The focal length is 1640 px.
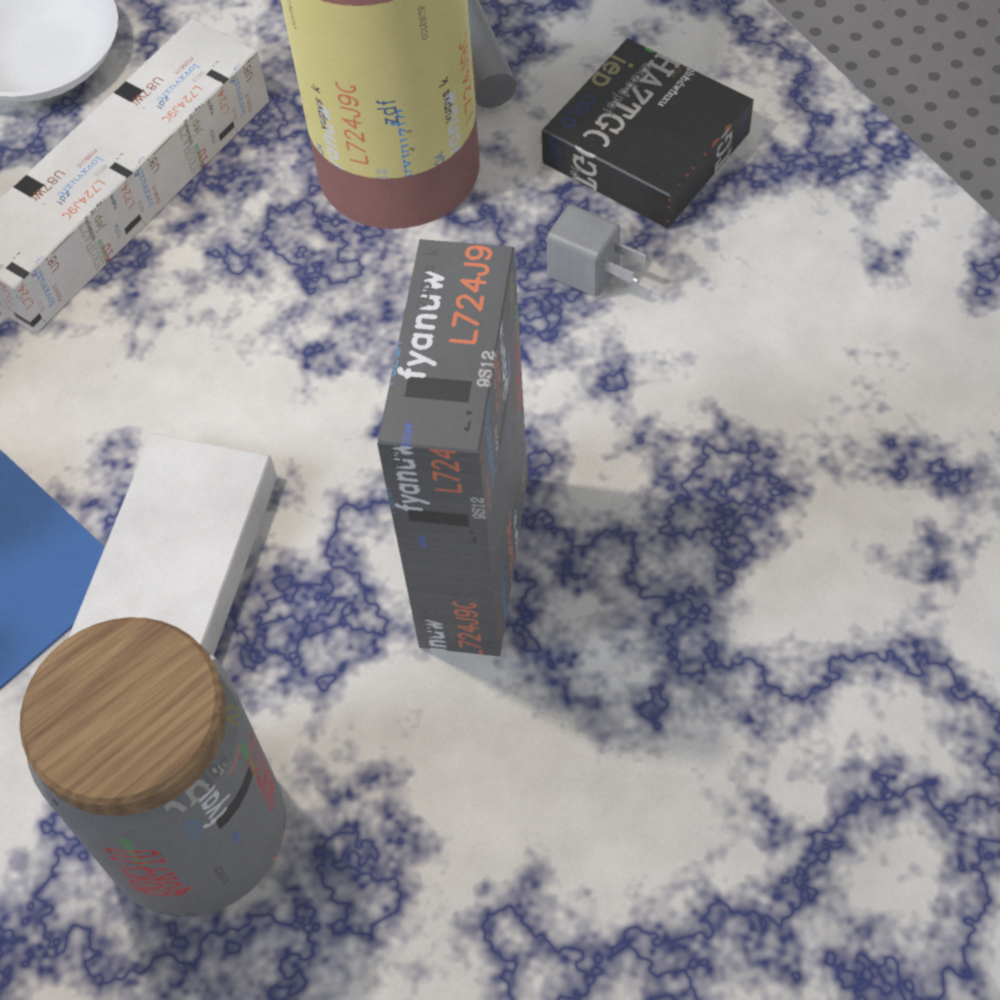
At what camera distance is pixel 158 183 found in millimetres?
866

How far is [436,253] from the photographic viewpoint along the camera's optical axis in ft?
2.078

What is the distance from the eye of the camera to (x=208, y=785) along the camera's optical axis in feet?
1.944

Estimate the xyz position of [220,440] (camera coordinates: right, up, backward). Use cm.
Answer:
(-13.7, 2.9, -80.5)

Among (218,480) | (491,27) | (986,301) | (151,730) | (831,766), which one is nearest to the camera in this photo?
(151,730)

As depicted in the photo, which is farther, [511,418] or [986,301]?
[986,301]

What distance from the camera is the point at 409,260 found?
2.807 ft

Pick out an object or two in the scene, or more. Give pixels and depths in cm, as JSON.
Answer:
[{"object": "box", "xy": [457, 444], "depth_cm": 59.0}]

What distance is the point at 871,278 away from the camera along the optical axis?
837 millimetres

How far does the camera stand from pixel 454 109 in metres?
0.814

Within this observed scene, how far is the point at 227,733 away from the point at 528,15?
20.09 inches

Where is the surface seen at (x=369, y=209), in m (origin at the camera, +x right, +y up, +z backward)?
(-0.068, 0.151, -0.856)

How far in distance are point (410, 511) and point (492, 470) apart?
0.035 meters

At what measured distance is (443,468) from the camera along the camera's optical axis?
60.1 centimetres

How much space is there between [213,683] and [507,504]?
167mm

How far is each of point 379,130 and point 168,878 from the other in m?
0.373

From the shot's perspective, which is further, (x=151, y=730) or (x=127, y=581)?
(x=127, y=581)

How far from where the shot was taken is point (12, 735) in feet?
2.401
